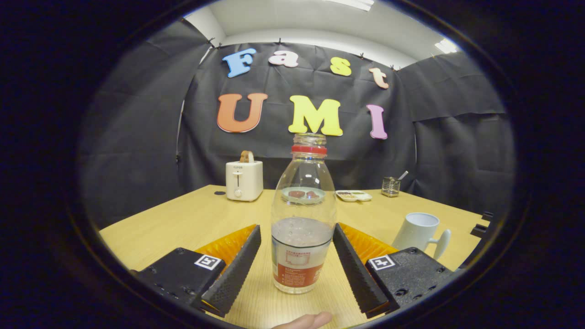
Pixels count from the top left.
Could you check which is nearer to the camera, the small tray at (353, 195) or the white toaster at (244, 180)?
The closer one is the white toaster.
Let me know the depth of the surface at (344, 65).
Around 883 mm.
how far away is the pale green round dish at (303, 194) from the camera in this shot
I'd estimate 115 mm.
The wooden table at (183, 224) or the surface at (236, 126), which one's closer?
The wooden table at (183, 224), it seems.
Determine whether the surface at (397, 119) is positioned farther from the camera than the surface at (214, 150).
yes
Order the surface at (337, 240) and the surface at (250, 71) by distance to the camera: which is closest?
Pretty sure it's the surface at (337, 240).
